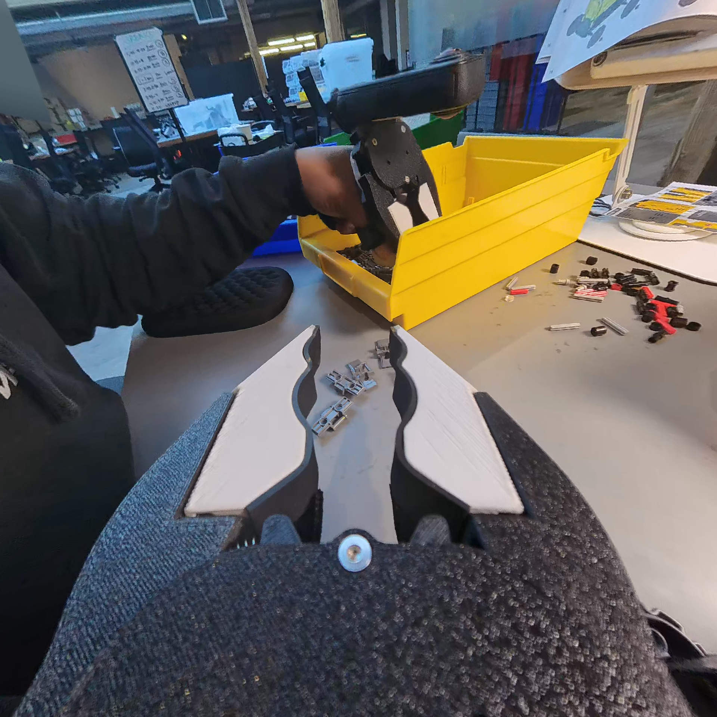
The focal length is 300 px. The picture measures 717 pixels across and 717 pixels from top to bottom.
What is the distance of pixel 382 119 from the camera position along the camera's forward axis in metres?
0.239

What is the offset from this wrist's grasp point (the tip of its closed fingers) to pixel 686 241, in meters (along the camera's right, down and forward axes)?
(0.354, -0.112, 0.172)

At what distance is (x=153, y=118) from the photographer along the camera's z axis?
3.457 m

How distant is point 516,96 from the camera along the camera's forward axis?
3.843m

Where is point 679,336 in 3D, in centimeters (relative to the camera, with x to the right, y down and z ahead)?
(25.4, -1.7, 23.8)

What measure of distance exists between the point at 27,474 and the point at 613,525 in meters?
0.318

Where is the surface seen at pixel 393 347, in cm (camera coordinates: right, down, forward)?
(1.5, -0.5, 13.0)

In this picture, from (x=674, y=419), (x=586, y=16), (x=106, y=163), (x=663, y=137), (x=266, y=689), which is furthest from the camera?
(x=106, y=163)

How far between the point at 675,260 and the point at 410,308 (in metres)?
0.279

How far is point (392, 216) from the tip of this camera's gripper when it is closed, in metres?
0.167

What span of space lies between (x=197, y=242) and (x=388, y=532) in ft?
1.025

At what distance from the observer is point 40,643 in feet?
0.483

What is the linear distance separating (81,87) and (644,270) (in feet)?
23.689

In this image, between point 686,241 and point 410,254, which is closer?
point 410,254

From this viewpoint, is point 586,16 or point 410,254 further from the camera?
point 586,16

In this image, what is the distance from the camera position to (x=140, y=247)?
0.974 ft

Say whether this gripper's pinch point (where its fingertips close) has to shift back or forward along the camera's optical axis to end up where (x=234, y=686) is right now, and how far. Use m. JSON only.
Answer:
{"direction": "back", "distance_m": 0.114}

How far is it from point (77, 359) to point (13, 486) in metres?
1.021

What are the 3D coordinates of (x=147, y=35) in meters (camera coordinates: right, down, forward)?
(-1.111, -1.698, 1.582)

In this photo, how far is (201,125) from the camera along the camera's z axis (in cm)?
230.5

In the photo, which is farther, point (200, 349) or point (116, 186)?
point (116, 186)

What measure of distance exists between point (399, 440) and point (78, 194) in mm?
6608

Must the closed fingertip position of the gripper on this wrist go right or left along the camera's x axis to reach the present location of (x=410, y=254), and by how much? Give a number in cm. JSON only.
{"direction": "right", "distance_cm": 4.0}

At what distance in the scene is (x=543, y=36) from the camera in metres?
3.314

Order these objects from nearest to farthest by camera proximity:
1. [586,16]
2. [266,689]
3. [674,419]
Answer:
[266,689]
[674,419]
[586,16]

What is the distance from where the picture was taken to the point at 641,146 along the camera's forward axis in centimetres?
273.4

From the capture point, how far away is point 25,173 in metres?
0.273
